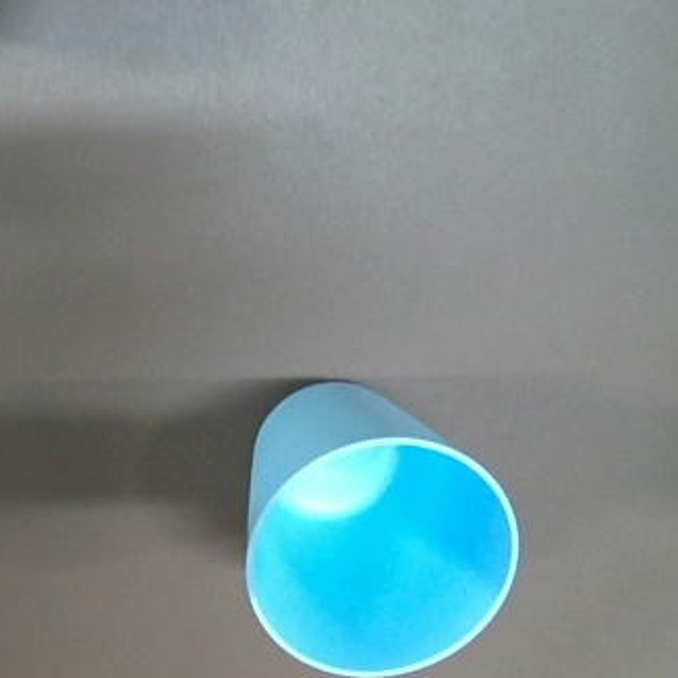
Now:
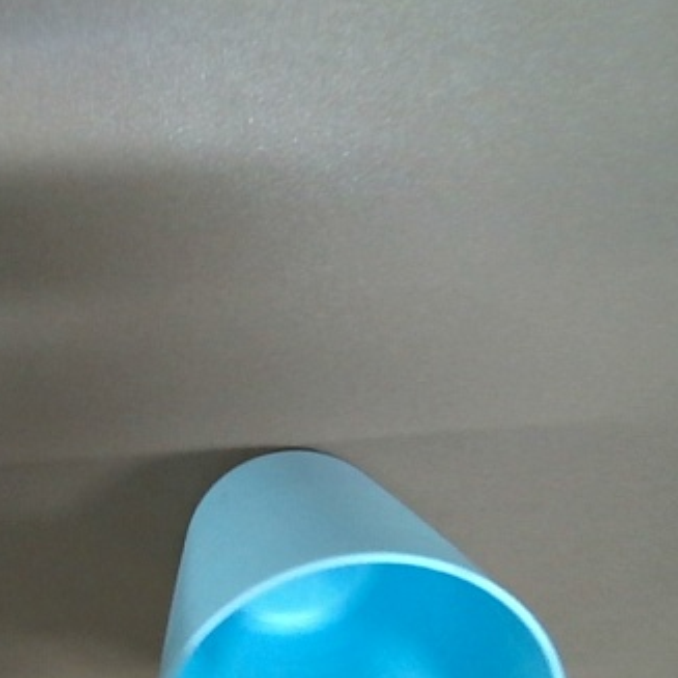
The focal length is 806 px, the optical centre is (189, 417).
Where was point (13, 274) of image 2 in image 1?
[145, 240]
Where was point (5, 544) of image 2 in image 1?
[119, 442]
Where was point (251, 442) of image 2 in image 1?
[307, 374]
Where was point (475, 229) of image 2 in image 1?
[482, 225]
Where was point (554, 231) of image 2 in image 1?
[539, 229]
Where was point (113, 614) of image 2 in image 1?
[194, 501]
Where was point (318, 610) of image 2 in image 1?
[348, 504]
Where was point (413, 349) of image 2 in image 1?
[431, 311]
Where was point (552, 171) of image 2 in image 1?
[540, 186]
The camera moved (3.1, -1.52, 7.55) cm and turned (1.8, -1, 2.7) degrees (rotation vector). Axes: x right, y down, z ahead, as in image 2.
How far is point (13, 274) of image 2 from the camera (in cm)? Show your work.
In image 1: (145, 240)
Lens distortion: small
Corrected for the turn = (145, 240) rotated by (-1.8, 1, -2.7) degrees = (152, 268)
Parallax in x = 152 − 13 = 139 px
Pixels from centre = 152 − 189 = -37 px
Depth = (focal length × move right − pixels from centre × move ahead) / parallax = (806 × 3.1 − (-37) × 7.55) / 139 = (2498.6 − (-279.35)) / 139 = 2777.95 / 139 = 20.0 cm
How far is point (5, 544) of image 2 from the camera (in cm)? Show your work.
In image 1: (119, 442)
Lens distortion: small
Corrected for the turn = (119, 442) rotated by (-1.8, 1, -2.7) degrees = (135, 470)
Parallax in x = 135 − 5 = 130 px
Pixels from centre = 135 − 189 = -54 px
Depth = (focal length × move right − pixels from centre × move ahead) / parallax = (806 × 3.1 − (-54) × 7.55) / 130 = (2498.6 − (-407.7)) / 130 = 2906.3 / 130 = 22.4 cm
